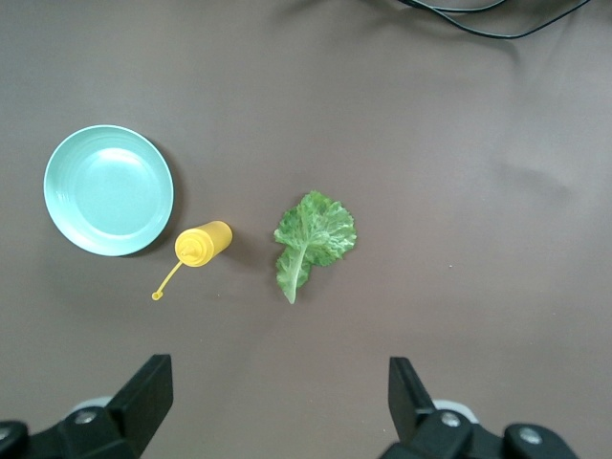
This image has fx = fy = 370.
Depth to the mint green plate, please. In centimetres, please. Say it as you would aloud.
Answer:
fifty-eight centimetres
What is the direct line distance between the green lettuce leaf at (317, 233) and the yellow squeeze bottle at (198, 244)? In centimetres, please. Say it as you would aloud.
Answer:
twenty centimetres
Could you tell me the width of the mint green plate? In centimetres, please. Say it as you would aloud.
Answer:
twenty centimetres
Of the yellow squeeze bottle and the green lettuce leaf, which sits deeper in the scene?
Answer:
the green lettuce leaf
